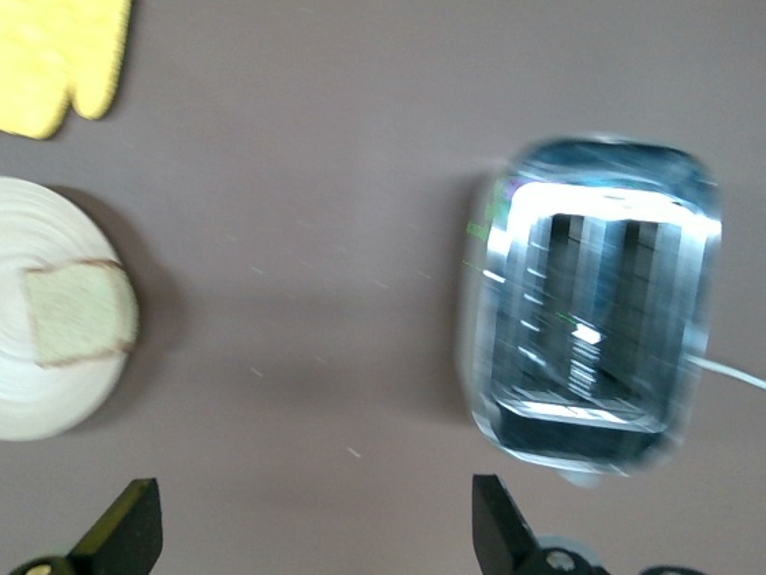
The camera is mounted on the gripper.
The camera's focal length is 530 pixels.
1. I want to point straight at the toaster seen at <594, 312>. In my camera view, up or down?
up
2. Which way should the end effector shift to line up with the toaster seen at <594, 312>, left or right?
right
3. How far forward of the tool tip is the toaster seen at <594, 312>, along the tool axis (centimeters)? No need to be exact. Number only.
23
